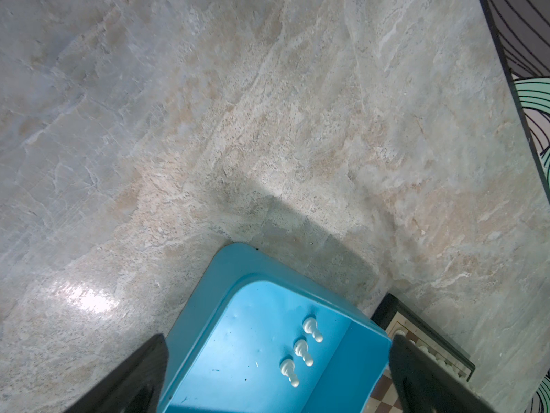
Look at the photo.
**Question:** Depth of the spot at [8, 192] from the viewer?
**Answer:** 5.6 inches, roughly.

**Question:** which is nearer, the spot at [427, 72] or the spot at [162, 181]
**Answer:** Looks like the spot at [162, 181].

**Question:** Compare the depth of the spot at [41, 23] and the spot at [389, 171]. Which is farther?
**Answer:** That would be the spot at [389, 171].

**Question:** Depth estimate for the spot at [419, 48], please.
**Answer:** Its depth is about 9.3 inches.

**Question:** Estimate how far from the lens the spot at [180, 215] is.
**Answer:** It's 7.1 inches away.

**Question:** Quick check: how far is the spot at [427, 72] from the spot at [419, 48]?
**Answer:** Roughly 1.0 inches.

